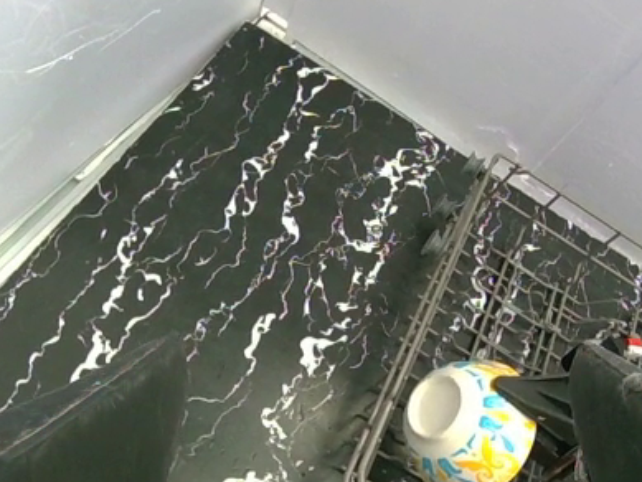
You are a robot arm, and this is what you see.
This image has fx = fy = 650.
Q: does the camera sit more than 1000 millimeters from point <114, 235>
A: no
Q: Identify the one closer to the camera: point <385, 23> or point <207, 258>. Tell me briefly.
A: That would be point <207, 258>.
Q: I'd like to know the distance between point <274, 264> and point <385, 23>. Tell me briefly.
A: I get 329 millimeters.
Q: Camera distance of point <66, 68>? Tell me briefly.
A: 544 millimeters.
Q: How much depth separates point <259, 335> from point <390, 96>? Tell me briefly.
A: Depth difference is 212 millimeters.
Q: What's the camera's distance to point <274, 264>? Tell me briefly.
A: 653 millimeters.
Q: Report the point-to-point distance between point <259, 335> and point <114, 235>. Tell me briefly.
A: It comes to 163 millimeters.
